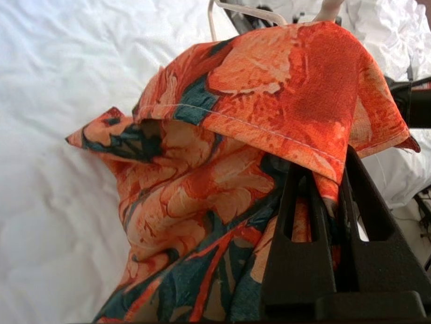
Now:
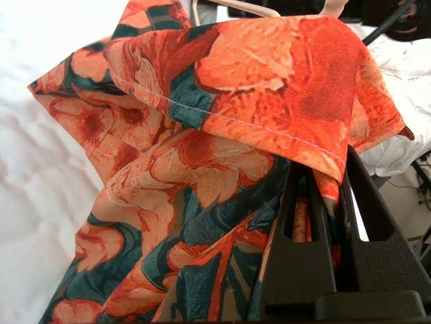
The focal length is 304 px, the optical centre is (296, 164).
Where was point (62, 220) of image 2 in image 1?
[96, 241]
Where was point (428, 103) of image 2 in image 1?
[430, 139]
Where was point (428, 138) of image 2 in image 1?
[430, 173]
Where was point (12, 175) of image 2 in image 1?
[56, 198]
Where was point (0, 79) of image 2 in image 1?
[52, 113]
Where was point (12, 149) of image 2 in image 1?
[57, 175]
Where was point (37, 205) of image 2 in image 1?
[75, 226]
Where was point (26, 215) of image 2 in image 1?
[66, 236]
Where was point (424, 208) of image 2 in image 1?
[426, 242]
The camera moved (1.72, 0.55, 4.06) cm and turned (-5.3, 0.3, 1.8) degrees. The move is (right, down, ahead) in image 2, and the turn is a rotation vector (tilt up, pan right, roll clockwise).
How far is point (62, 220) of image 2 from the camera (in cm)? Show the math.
Same point in image 1: (96, 241)
Lens distortion: small
Corrected for the turn = (96, 241) rotated by (5.3, -0.3, -1.8) degrees = (100, 218)
Parallax in x = 100 - 62 = 38 px
Pixels from centre = 100 - 296 = -196 px
Depth = (focal length * move right - pixels from centre * move ahead) / parallax = (304 * 1.72 - (-196) * 4.06) / 38 = (522.88 - (-795.76)) / 38 = 1318.64 / 38 = 34.7 cm
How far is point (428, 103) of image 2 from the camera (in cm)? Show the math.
Same point in image 1: (430, 139)
Lens distortion: small
Corrected for the turn = (430, 139) rotated by (5.3, -0.3, -1.8) degrees = (428, 106)
Parallax in y = 106 - 103 = 3 px, too small to triangulate
Depth by eye ~ 112.7 cm
